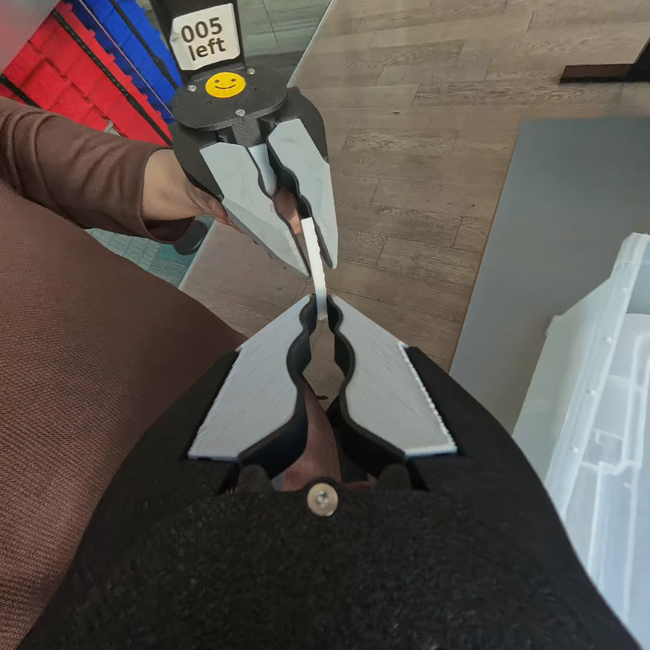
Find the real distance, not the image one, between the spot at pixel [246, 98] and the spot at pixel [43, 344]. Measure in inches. 7.0 in
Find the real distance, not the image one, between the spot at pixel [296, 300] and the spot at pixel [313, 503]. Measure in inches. 52.2 in
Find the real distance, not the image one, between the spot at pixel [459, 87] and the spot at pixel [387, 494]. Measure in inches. 80.3 in
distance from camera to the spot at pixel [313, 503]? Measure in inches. 2.0 in
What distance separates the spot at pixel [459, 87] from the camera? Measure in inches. 57.4 in
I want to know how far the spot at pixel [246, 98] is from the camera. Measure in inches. 6.7 in
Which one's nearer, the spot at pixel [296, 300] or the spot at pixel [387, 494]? the spot at pixel [387, 494]
